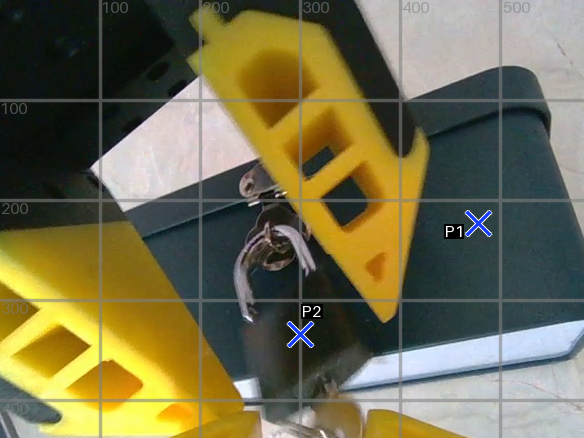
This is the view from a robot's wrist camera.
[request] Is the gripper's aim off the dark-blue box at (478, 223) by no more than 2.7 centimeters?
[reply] No
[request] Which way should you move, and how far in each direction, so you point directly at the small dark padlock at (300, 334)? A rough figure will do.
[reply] 0 centimeters to the left, 1 centimeter up
